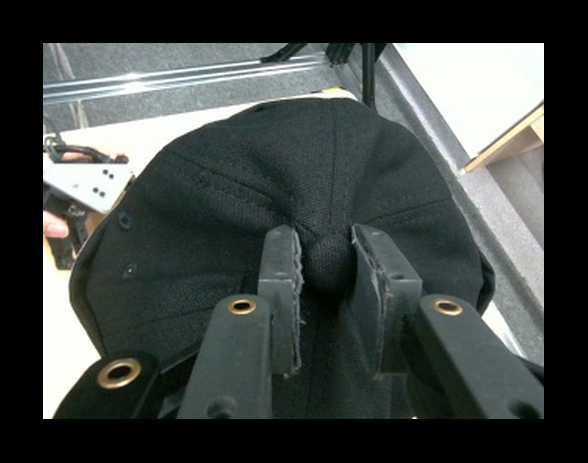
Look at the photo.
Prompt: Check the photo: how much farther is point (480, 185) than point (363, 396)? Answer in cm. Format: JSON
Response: {"estimate_cm": 140}

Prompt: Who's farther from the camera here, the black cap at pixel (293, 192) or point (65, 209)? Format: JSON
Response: {"estimate": "point (65, 209)"}

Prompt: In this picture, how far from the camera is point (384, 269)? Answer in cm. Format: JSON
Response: {"estimate_cm": 8}

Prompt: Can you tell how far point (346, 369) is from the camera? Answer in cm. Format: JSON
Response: {"estimate_cm": 11}

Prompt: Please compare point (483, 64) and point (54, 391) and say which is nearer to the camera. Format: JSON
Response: {"estimate": "point (54, 391)"}

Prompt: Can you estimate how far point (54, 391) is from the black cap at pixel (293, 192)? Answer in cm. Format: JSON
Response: {"estimate_cm": 38}

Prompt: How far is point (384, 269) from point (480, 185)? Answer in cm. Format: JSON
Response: {"estimate_cm": 166}

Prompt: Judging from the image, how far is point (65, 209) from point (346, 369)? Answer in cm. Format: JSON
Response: {"estimate_cm": 35}

